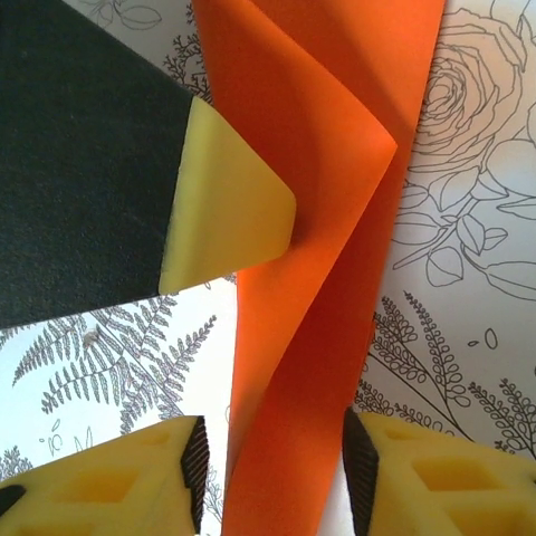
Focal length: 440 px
**Work out how the tool tip must move in its own frame to touch the orange paper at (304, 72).**
To get to the orange paper: 1 cm to the right, 7 cm up and 5 cm forward.

